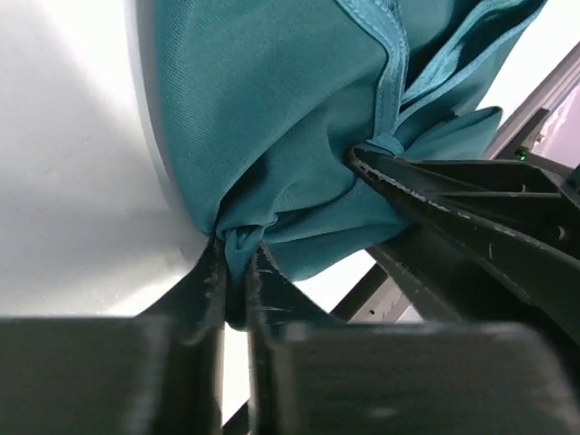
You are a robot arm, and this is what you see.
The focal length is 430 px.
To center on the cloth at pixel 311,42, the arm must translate right.
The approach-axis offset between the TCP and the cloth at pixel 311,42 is 2.8 centimeters.
